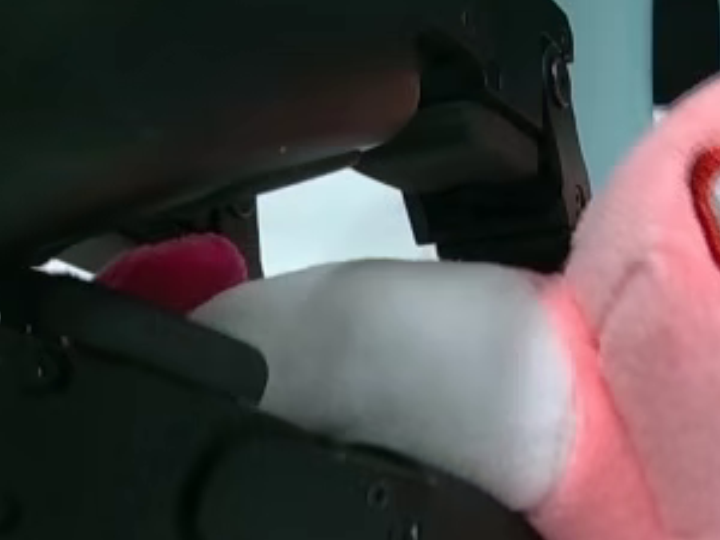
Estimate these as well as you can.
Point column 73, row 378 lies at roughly 3.4 inches from the camera.
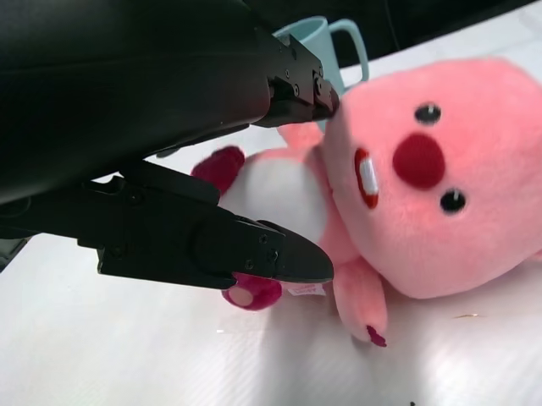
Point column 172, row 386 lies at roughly 8.5 inches from the camera.
